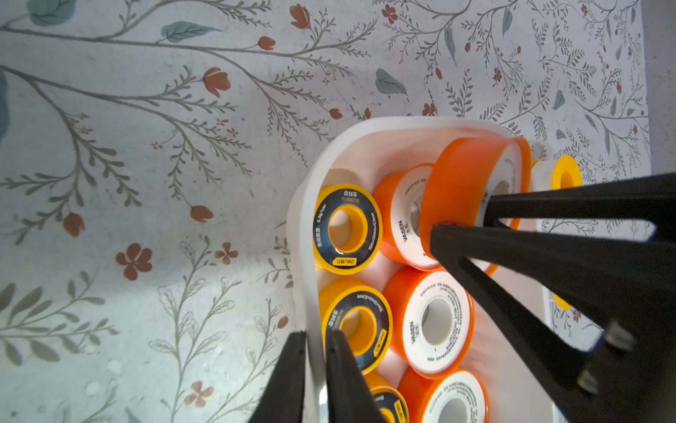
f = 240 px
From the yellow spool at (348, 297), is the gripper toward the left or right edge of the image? left
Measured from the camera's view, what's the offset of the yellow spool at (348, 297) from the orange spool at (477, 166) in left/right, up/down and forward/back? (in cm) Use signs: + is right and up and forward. (-5.4, -6.8, 3.7)
